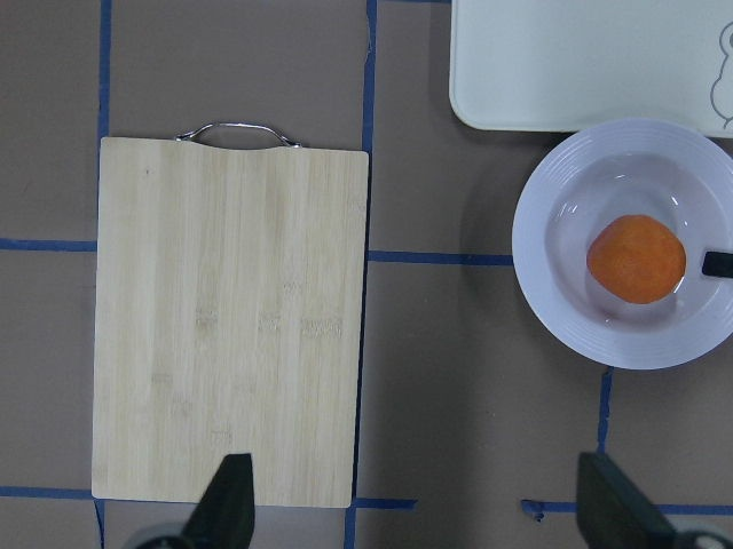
### Which way should a virtual pan shift the view, right or left, so that the orange @ <637, 260> drifts toward the centre? Format: JSON
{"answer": "right"}

### In standard image coordinates, is the x value of the plate @ <657, 168> greater than half the image width? Format: JSON
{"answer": "yes"}

